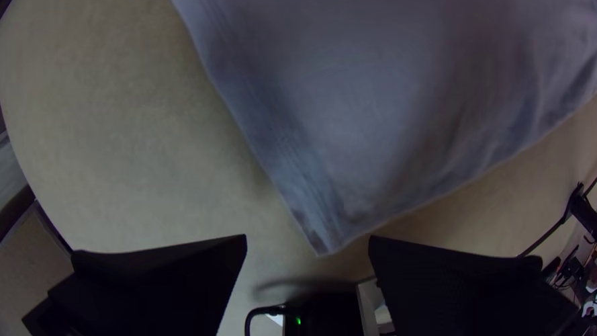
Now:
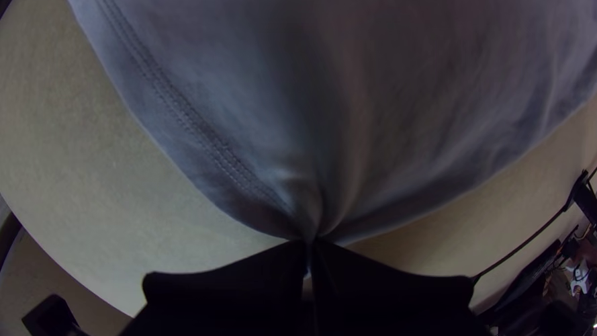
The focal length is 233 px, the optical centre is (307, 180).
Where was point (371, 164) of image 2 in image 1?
[396, 153]
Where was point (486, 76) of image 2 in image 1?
[483, 90]
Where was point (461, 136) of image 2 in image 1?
[465, 137]
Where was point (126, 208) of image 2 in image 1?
[173, 179]
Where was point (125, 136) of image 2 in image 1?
[194, 109]
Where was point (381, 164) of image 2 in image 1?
[404, 153]
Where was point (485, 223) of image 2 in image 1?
[488, 223]
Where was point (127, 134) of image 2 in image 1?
[198, 106]
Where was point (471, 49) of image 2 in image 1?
[471, 68]
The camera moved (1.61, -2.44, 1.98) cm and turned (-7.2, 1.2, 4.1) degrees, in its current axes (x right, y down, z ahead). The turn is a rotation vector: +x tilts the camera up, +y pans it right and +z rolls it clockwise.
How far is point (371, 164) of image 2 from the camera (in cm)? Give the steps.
Match in image 1: (396, 153)
Lens distortion: small
With the camera's turn undone = (396, 153) rotated by (7.2, -1.2, -4.1) degrees = (389, 117)
Disparity in y = 117 - 164 = -47 px
Pixels from centre = 117 - 180 = -63 px
Depth = (focal length * move down - pixels from centre * move ahead) / disparity = (233 * (-2.44) - (-63) * 1.98) / (-47) = (-568.52 - (-124.74)) / (-47) = -443.78 / (-47) = 9.4 cm
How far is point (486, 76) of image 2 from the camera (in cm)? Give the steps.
Match in image 1: (483, 90)
Lens distortion: too large to triangulate
Depth by eye ~ 6.7 cm
